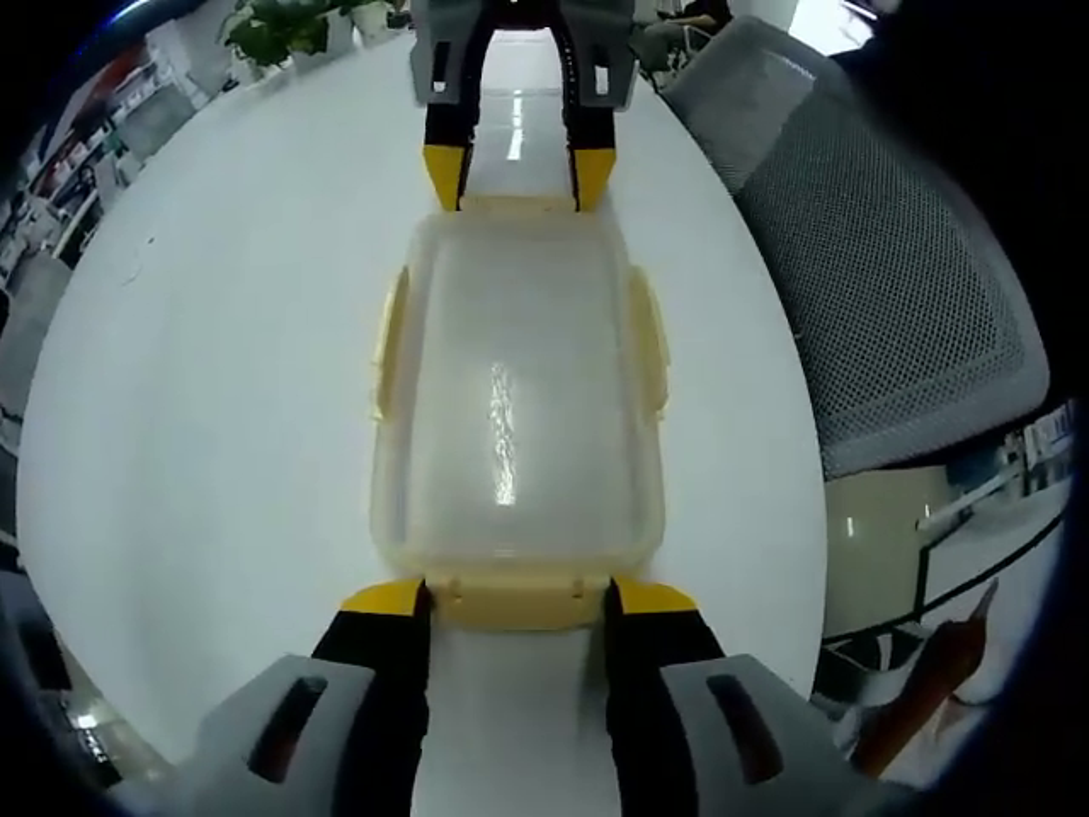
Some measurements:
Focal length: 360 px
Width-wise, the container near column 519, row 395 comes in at 112 mm.
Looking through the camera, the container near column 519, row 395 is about 136 mm away.
